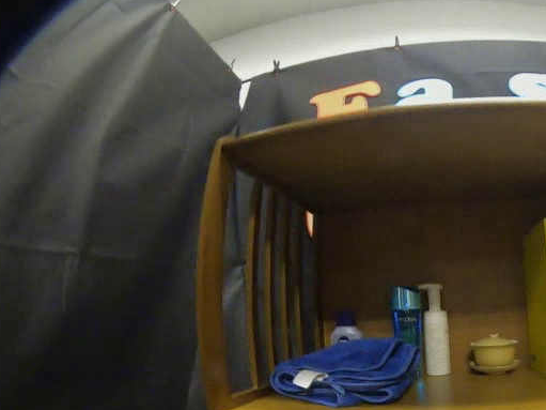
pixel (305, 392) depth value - 0.41 m
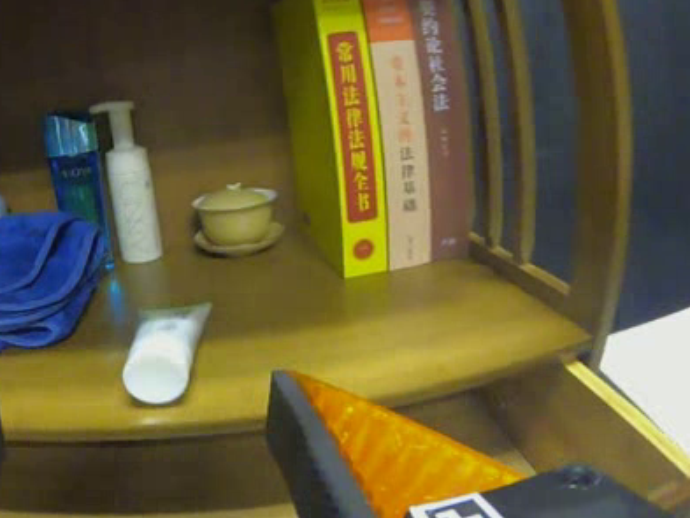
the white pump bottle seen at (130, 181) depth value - 0.52 m
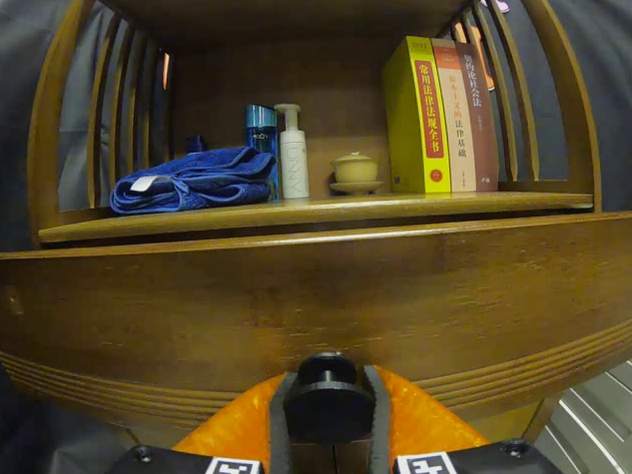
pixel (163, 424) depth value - 0.15 m
